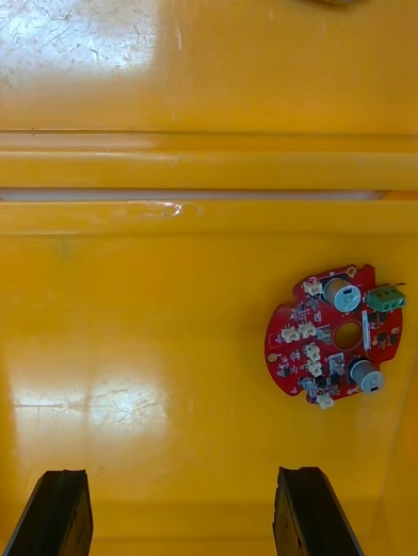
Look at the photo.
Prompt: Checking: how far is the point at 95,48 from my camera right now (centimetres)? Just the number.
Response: 20.9

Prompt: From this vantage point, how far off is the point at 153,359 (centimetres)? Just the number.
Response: 27.2

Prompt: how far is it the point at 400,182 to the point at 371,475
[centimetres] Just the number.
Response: 24.1

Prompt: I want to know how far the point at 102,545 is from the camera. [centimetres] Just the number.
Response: 32.5

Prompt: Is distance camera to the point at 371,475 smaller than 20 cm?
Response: No.

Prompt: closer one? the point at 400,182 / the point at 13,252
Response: point at 400,182

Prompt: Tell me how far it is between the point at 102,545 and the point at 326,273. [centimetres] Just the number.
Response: 27.7

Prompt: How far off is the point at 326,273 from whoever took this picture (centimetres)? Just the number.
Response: 24.7

